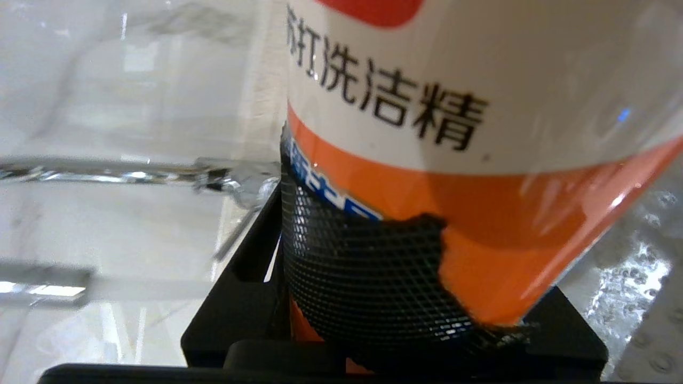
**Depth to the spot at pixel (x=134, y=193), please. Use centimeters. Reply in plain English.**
Its depth is about 41.9 centimetres.

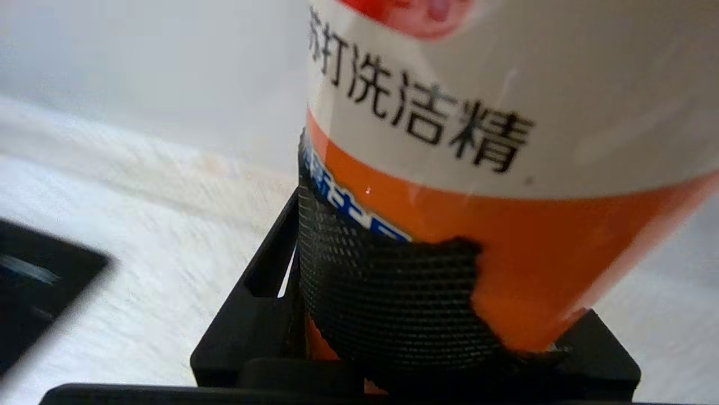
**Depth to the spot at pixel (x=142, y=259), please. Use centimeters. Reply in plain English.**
Its depth is about 23.5 centimetres.

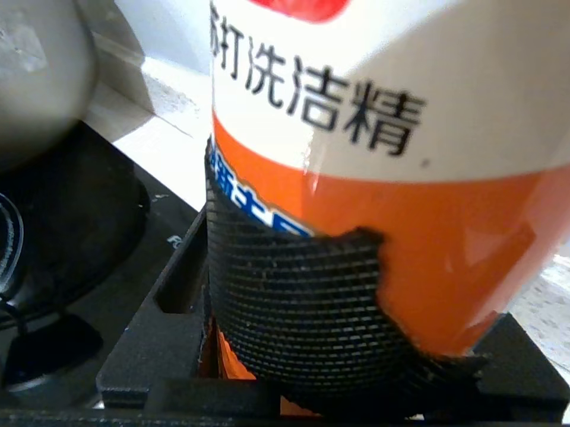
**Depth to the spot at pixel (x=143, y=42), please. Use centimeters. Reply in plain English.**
Its depth is about 36.0 centimetres.

